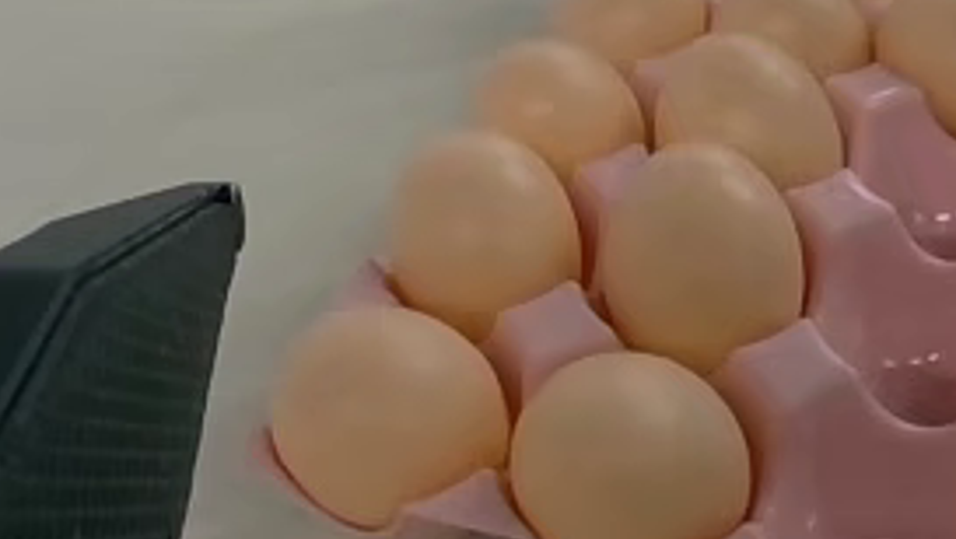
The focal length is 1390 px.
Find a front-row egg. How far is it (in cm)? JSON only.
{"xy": [698, 274], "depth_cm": 25.2}
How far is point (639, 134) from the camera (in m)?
0.301
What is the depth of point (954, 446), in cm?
22.5
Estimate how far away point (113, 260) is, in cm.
8.1
